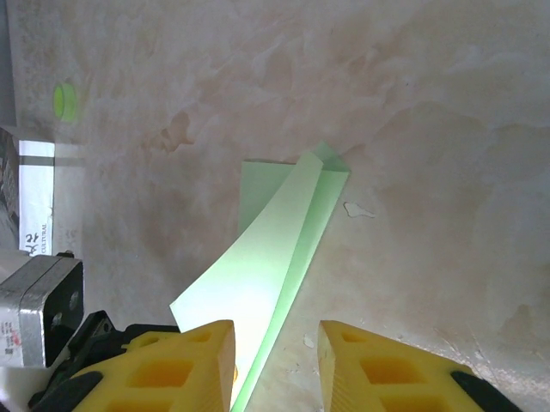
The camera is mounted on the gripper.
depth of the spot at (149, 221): 29 centimetres.
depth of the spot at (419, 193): 14 centimetres.
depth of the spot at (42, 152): 45 centimetres.
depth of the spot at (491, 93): 12 centimetres.
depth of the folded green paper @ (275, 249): 19 centimetres.
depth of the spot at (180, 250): 26 centimetres.
